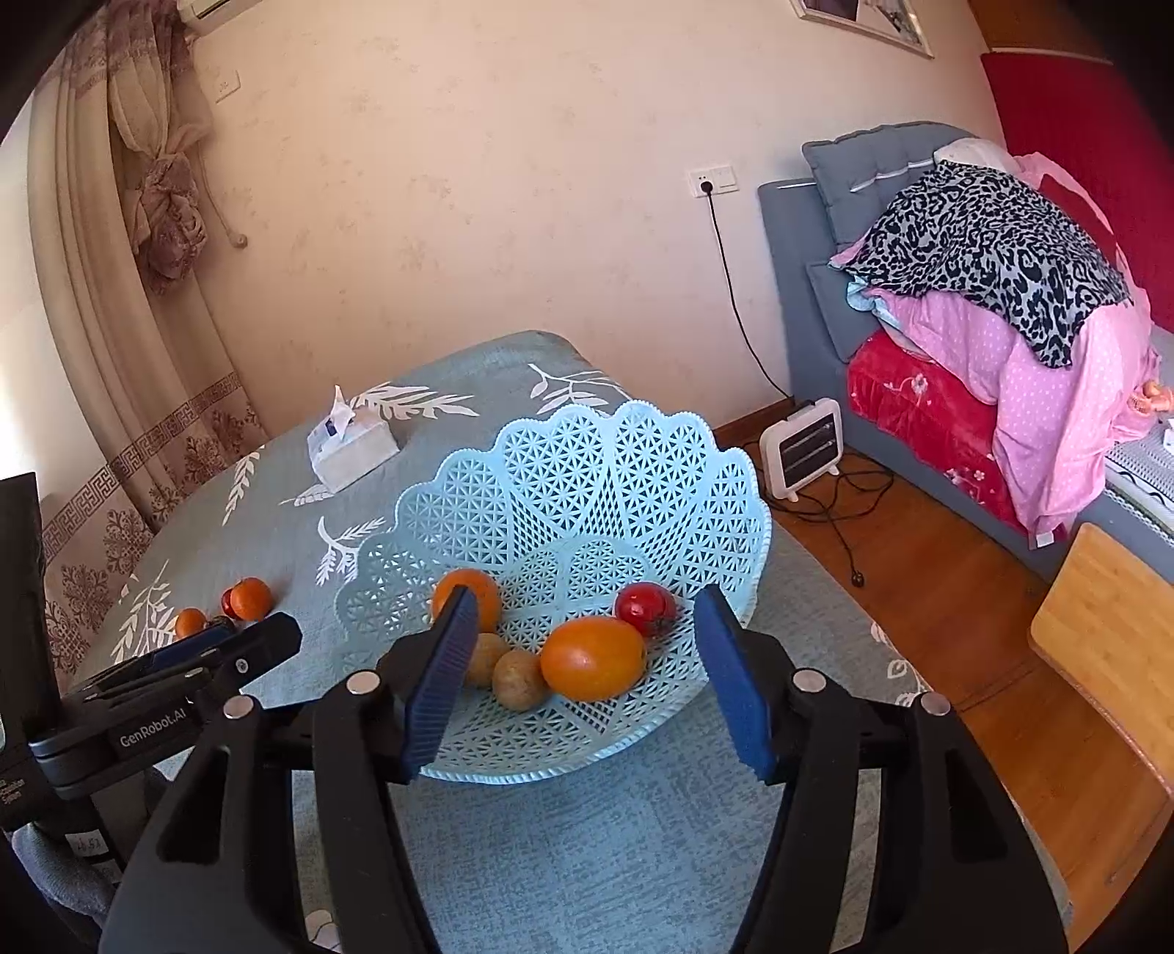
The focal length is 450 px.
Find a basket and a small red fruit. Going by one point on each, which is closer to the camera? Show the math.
Basket: pixel (580, 505), depth ≈ 27.2 cm
Small red fruit: pixel (642, 604), depth ≈ 18.7 cm
Comparison: 18.7 < 27.2
Closer to the camera: small red fruit
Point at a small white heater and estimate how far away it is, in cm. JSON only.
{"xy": [800, 448], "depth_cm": 121.1}
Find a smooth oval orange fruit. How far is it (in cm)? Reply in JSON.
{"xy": [593, 657], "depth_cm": 16.4}
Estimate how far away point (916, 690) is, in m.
0.134
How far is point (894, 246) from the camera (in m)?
0.944
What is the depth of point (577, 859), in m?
0.119
